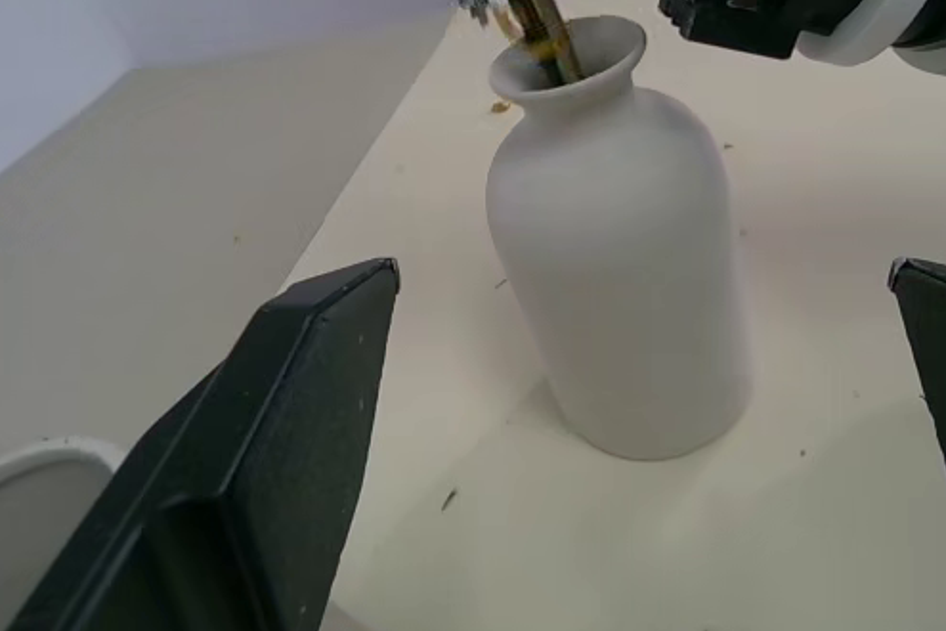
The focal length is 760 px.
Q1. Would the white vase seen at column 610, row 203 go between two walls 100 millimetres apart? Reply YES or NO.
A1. YES

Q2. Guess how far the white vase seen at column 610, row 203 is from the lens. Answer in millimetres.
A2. 205 millimetres

